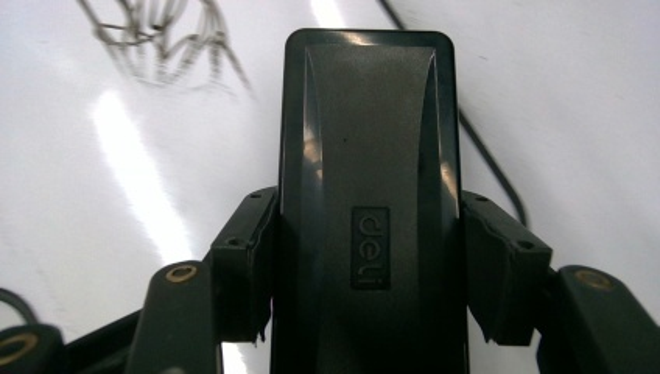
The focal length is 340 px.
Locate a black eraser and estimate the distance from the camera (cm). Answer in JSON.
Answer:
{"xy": [366, 204], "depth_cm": 7.8}

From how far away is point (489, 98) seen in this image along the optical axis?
12.9cm

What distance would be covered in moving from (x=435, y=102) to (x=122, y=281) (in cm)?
11.2

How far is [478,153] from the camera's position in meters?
0.122

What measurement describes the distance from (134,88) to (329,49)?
8.1cm

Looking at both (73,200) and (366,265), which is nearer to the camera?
(366,265)

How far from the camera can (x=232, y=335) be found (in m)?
0.067

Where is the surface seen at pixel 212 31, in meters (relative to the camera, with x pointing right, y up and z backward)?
(-0.044, 0.059, -0.127)

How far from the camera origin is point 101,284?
4.39 inches

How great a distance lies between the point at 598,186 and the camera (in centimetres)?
12.5

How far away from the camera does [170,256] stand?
4.46 inches

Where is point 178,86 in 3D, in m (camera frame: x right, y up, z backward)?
(-0.055, 0.037, -0.123)

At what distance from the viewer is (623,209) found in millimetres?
123

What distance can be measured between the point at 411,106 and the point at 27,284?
134mm

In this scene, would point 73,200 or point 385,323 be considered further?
point 73,200

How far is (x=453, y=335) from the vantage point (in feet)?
0.241

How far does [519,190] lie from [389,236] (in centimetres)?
7.3

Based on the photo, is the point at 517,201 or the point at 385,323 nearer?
the point at 385,323
